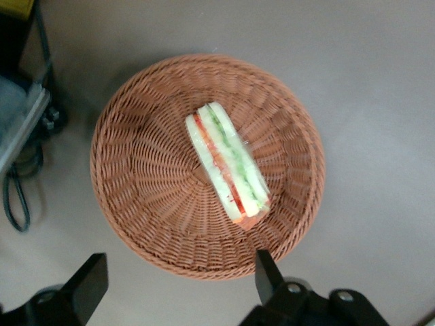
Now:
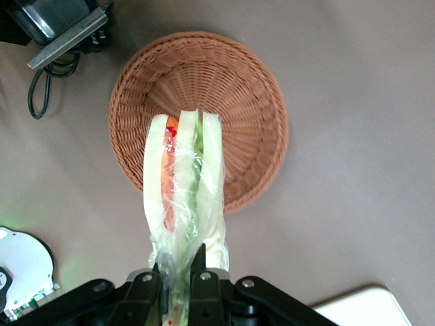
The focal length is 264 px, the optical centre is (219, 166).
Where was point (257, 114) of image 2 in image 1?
[268, 127]
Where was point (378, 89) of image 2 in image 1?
[404, 36]
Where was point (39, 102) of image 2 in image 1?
[19, 212]
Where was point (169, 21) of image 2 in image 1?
[123, 65]
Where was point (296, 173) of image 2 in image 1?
[341, 175]
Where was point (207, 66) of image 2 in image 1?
[187, 97]
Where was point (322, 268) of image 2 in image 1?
[420, 273]
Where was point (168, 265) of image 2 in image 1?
moved
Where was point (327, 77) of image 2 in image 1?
[333, 49]
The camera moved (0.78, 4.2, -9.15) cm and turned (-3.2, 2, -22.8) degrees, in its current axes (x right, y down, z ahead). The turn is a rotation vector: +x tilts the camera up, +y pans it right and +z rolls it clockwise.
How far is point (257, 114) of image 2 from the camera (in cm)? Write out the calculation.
Match in image 1: (268, 127)
Lens distortion: small
Without the rotation = (268, 127) rotated by (3.2, -2, 22.8) degrees = (273, 133)
Disparity in y = 133 - 114 = 19 px
Pixels from centre = 133 - 166 = -33 px
Depth = (focal length * move down - pixels from centre * move ahead) / disparity = (264 * 4.2 - (-33) * (-9.15)) / 19 = (1108.8 - 301.95) / 19 = 806.85 / 19 = 42.5 cm
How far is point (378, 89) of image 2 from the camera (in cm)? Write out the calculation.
Match in image 1: (404, 36)
Lens distortion: small
Without the rotation = (404, 36) rotated by (3.2, -2, 22.8) degrees = (433, 102)
Disparity in x = 433 - 378 = 55 px
Pixels from centre = 433 - 219 = 214 px
Depth = (focal length * move right - pixels from centre * move ahead) / disparity = (264 * 0.78 - 214 * (-9.15)) / 55 = (205.92 - (-1958.1)) / 55 = 2164.02 / 55 = 39.3 cm
